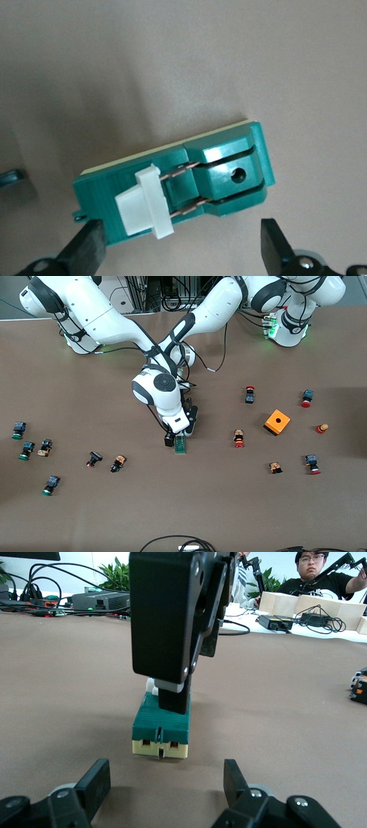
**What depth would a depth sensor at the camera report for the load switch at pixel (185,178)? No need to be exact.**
165 millimeters

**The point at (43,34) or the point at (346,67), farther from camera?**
The point at (346,67)

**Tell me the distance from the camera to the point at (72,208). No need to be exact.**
190 millimeters

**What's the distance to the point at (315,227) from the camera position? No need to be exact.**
215 millimeters

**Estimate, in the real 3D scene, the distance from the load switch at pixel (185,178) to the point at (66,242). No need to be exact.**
96 millimeters

